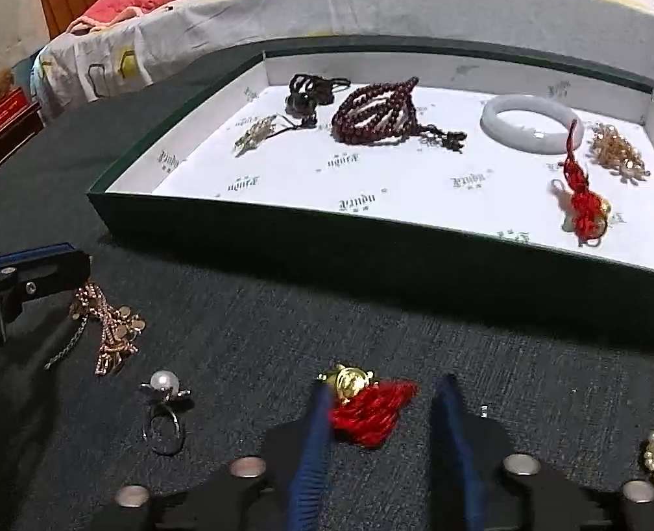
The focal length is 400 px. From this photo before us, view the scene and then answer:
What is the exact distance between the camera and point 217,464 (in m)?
0.117

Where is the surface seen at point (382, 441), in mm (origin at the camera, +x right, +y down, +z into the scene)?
(16, 54, 113)

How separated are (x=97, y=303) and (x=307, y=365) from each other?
11.6 cm

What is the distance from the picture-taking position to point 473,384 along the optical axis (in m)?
0.120

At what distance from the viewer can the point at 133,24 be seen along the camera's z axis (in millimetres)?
721

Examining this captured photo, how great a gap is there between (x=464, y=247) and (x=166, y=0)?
127.4 centimetres

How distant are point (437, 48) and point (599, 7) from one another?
0.277 metres

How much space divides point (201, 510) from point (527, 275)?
0.378ft

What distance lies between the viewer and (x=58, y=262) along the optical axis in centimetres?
15.1

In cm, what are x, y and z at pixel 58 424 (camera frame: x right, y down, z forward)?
(-12.3, 6.6, 13.6)

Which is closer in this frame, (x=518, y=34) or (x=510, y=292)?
(x=510, y=292)

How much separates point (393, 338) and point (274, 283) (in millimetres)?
57

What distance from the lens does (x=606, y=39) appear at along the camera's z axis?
0.325 meters

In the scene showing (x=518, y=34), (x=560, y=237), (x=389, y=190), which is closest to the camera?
(x=560, y=237)

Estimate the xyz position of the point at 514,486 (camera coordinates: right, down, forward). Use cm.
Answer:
(3.6, 4.4, 6.3)

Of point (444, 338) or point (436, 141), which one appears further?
point (436, 141)

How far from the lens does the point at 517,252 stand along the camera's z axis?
0.372 ft

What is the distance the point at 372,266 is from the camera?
0.146 metres

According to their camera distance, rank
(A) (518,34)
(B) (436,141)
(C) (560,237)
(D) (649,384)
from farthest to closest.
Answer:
(A) (518,34) > (B) (436,141) > (C) (560,237) > (D) (649,384)

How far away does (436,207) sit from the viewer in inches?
7.15

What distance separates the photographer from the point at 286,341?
146 millimetres

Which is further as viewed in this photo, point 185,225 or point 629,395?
point 185,225

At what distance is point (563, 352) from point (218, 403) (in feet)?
0.410
